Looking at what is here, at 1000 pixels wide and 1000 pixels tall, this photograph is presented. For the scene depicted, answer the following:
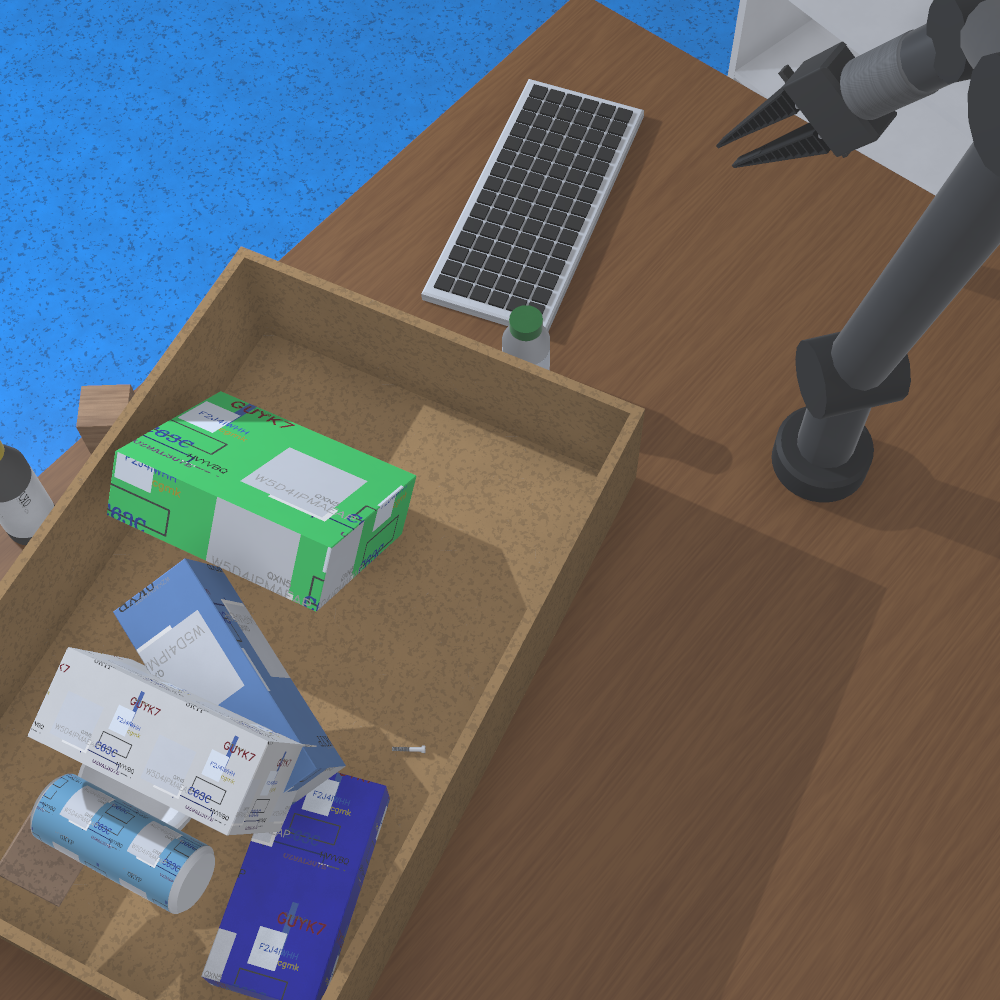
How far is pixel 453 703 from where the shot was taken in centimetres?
121.7

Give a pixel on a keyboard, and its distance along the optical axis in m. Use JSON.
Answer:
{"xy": [534, 205], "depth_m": 1.449}

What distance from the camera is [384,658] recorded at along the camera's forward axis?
48.73 inches

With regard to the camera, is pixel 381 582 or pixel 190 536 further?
pixel 381 582

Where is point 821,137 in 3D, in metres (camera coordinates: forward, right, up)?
(1.254, 0.281, 0.317)

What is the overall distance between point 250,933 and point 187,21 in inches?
88.82

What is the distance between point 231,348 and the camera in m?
1.35

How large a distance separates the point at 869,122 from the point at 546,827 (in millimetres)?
648

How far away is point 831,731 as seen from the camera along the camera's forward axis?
1.20m

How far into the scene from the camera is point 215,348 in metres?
1.32

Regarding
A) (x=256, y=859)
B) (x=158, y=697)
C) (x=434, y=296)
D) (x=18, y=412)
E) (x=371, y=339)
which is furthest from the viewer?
(x=18, y=412)

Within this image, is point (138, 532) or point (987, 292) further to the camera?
point (987, 292)

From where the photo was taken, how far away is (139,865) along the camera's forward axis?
1025mm

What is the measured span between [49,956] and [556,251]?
0.80 metres

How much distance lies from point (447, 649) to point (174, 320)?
1.48 meters

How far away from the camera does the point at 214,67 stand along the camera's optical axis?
282.8 cm

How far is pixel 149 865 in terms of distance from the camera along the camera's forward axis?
3.357ft

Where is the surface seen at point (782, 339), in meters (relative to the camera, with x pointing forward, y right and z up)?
(1.388, 0.273, 0.155)
